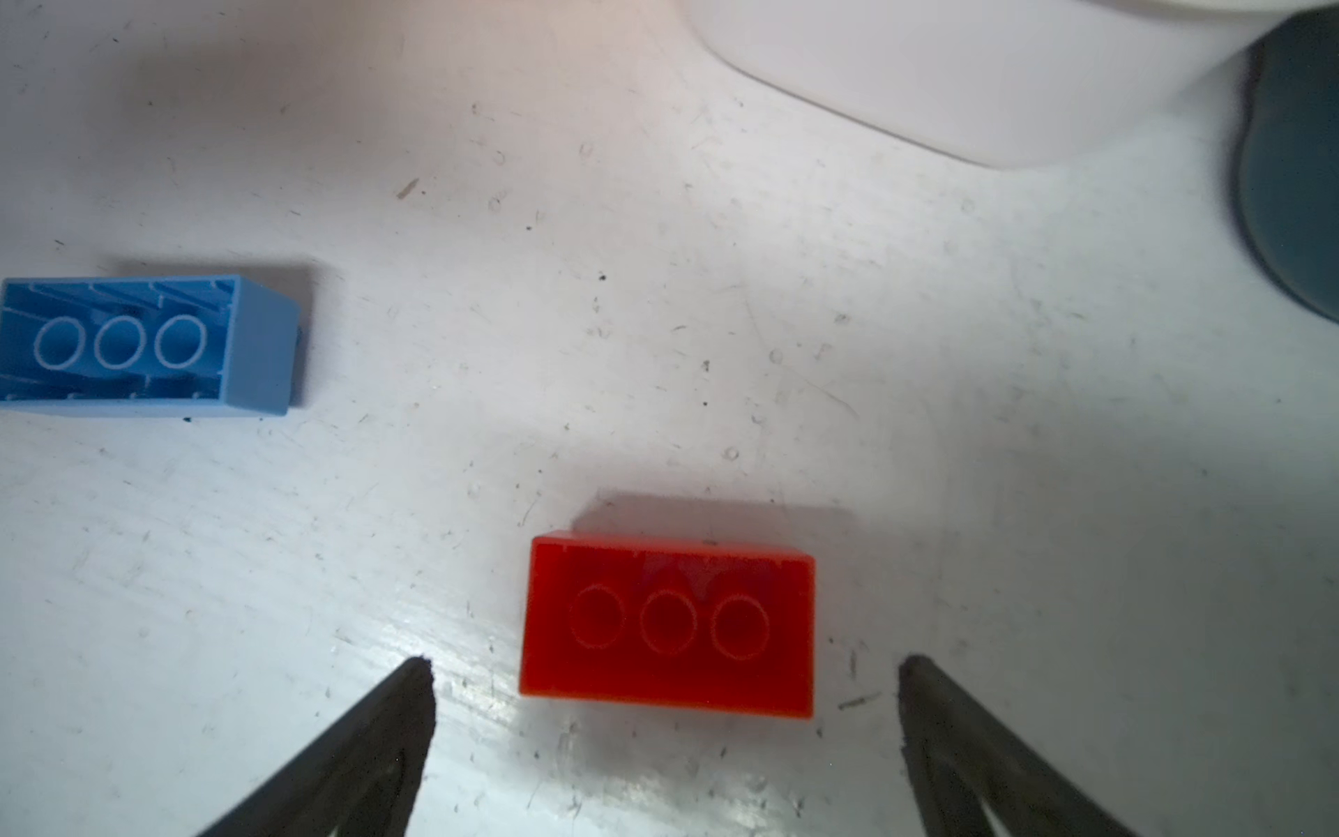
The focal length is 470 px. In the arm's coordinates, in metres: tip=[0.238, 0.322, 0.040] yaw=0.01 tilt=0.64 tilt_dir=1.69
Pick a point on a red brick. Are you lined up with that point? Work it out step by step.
Red brick: at (667, 623)
Going straight down, the gripper lands at: (666, 663)
Offset right in the picture ≈ 0.001 m
Offset up in the picture ≈ 0.008 m
Picture right, in the arm's axes = (cos(yaw), sin(yaw)) = (cos(0.01), sin(0.01)) = (1.000, 0.010)
Picture up, in the arm's axes = (-sin(yaw), cos(yaw)) = (-0.010, 1.000)
Move = offset right × picture right + offset up × picture up = 0.001 × (1.000, 0.010) + 0.008 × (-0.010, 1.000) = (0.001, 0.008) m
New position = tip + move = (0.238, 0.322) + (0.001, 0.008) = (0.239, 0.330) m
Distance to move = √(0.001² + 0.008²) = 0.008 m
Lined up (within 0.02 m)? 0.008 < 0.02, so yes
